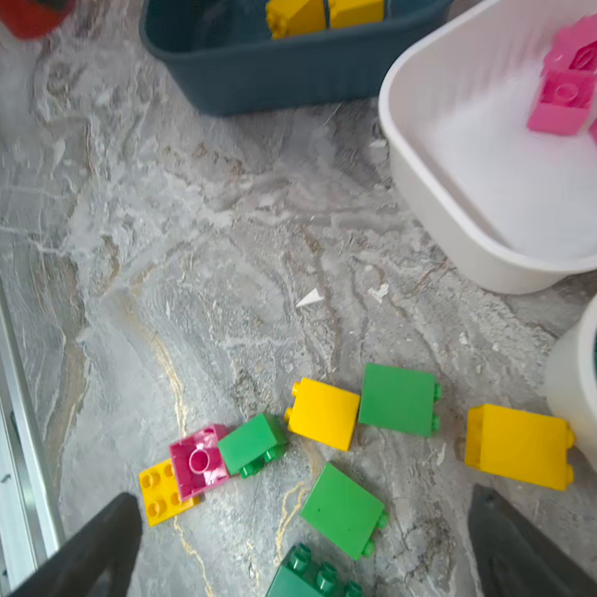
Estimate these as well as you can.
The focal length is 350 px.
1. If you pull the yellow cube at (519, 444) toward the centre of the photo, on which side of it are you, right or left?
left
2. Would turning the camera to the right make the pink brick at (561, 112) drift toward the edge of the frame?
no
